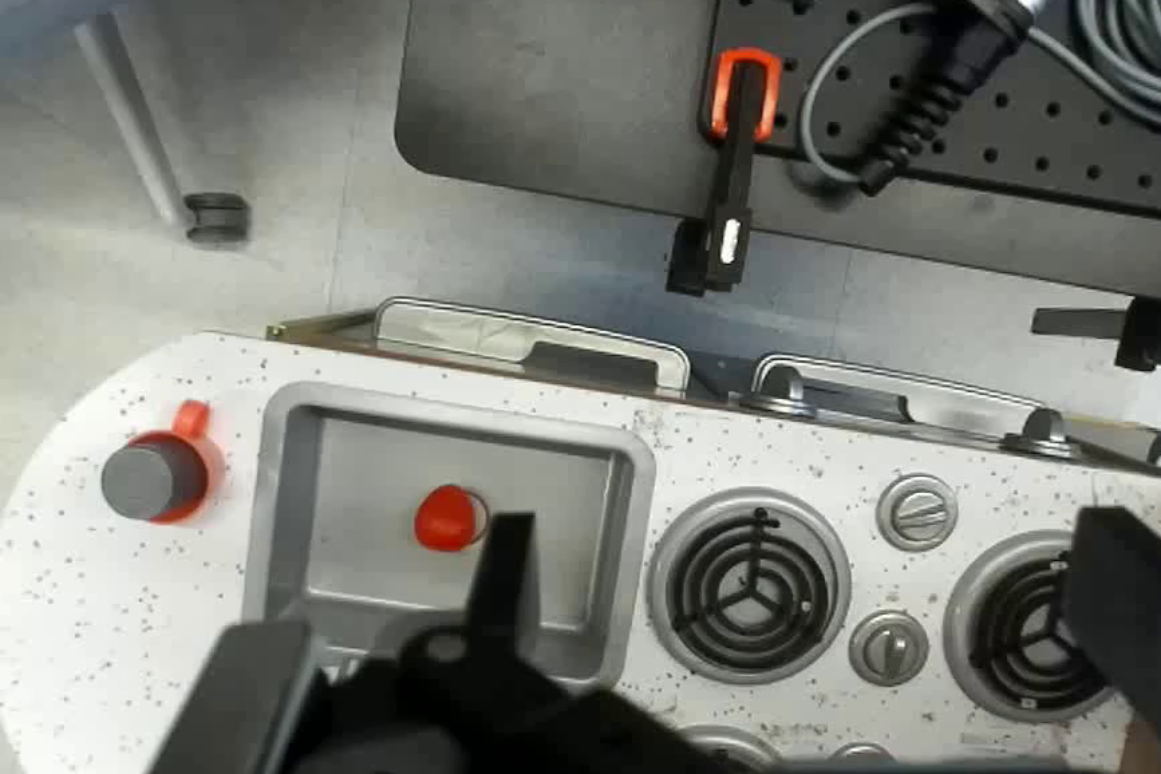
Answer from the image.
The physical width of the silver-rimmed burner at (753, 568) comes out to 13.4 cm.
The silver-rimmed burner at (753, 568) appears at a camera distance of 65.1 cm.
